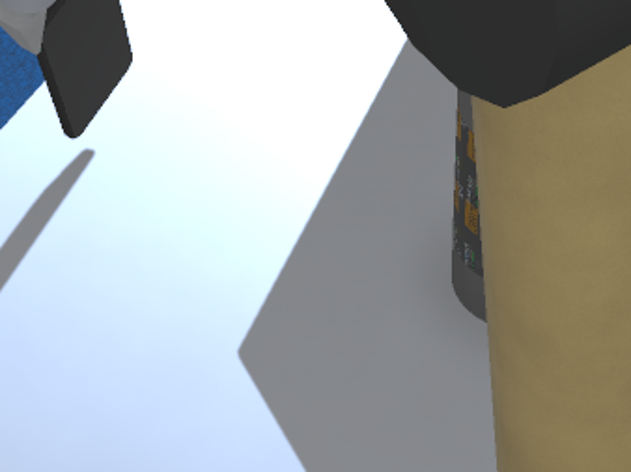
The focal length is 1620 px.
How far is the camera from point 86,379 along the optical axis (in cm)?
91.7

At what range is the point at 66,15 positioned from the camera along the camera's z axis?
0.891 meters

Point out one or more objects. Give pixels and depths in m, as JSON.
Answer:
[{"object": "phone", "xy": [84, 47], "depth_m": 0.937}]

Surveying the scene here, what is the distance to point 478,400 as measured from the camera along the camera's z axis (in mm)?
897

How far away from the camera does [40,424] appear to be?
0.900m

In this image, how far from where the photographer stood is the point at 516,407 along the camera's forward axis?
1.868 ft

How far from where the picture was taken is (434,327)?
0.929 metres

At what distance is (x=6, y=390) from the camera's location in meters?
0.915

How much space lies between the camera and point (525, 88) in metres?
0.419
